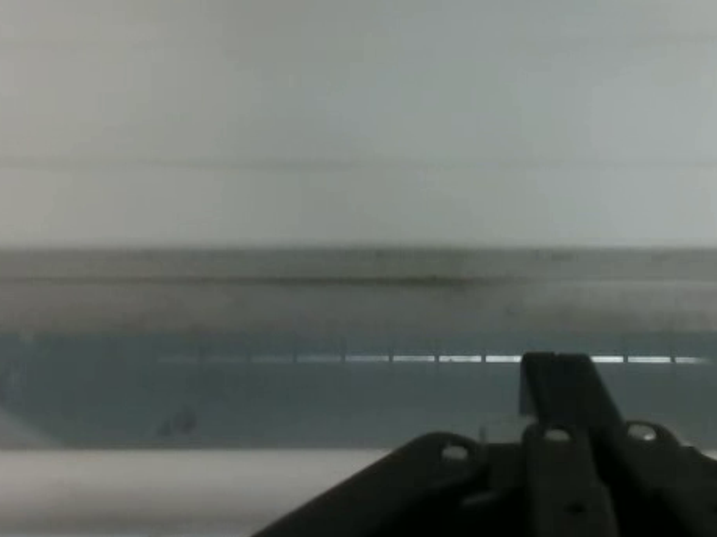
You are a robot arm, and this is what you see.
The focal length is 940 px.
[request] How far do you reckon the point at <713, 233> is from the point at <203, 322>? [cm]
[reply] About 12.3 cm, straight-line.
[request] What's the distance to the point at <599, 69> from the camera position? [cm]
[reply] 22.1 cm.
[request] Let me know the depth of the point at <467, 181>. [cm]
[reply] I'd say 21.2 cm.
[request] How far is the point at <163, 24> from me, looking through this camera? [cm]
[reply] Roughly 23.1 cm from the viewpoint.
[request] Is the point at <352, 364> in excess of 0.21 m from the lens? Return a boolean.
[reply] true
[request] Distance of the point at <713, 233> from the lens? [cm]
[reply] That's 20.4 cm.
